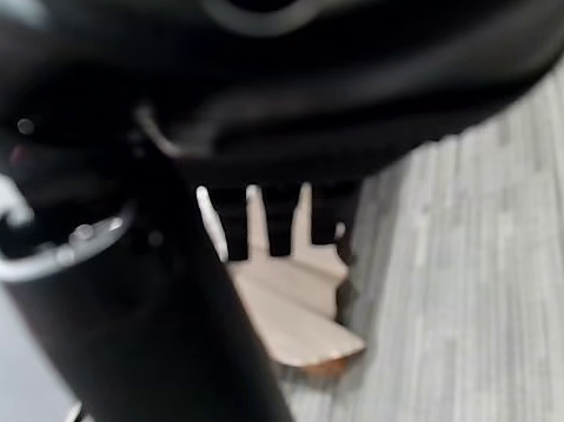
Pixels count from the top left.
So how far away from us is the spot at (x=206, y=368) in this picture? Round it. 0.06 meters
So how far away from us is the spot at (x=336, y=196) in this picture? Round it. 0.11 meters
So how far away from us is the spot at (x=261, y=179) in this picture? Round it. 0.07 meters
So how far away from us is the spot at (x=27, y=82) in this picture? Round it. 0.05 meters
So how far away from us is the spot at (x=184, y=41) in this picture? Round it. 0.04 meters
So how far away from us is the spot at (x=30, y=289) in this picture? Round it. 0.05 meters
